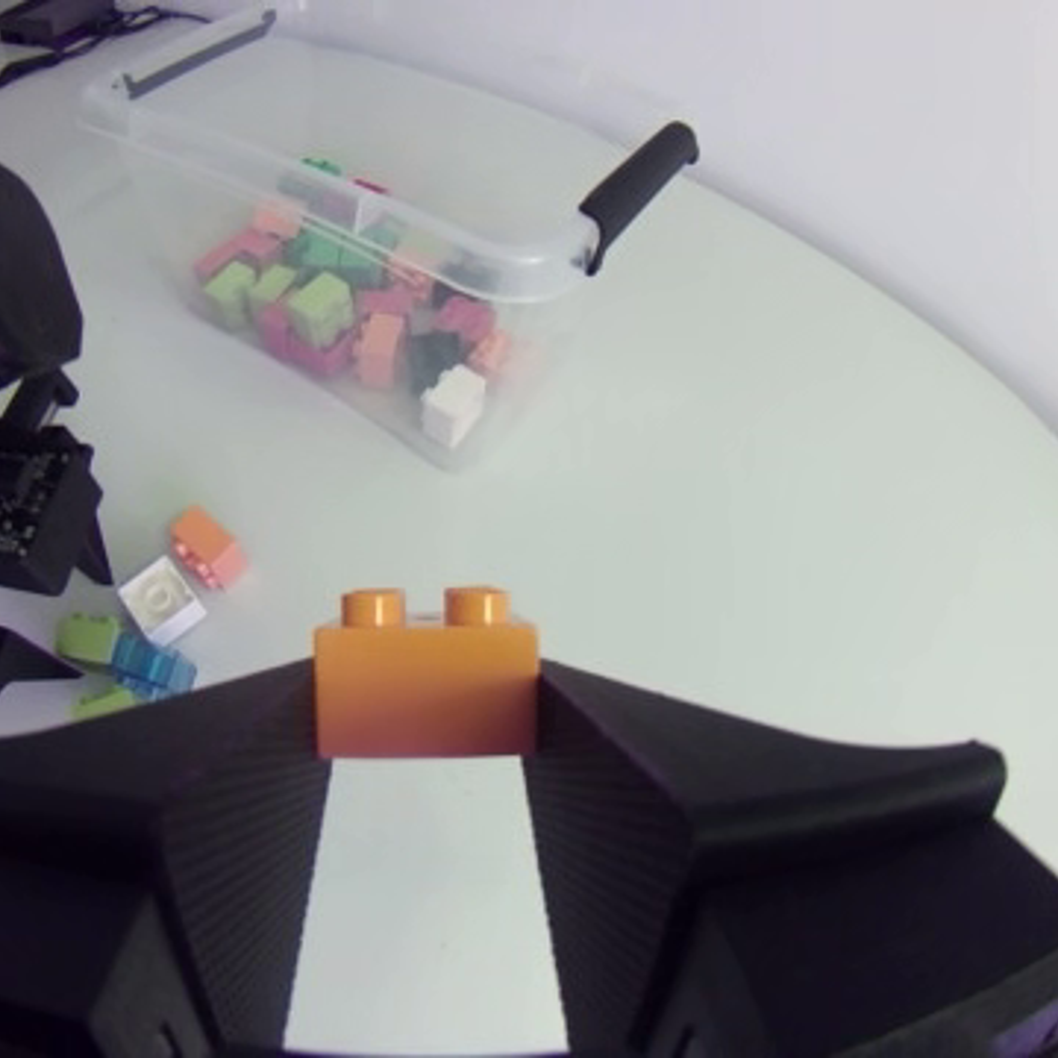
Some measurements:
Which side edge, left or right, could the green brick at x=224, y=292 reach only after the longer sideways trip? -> right
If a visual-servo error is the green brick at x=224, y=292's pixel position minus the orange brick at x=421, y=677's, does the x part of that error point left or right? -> left
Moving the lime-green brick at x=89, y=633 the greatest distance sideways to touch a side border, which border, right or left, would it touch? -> right
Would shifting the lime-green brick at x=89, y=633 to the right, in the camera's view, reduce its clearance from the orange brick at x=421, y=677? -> yes
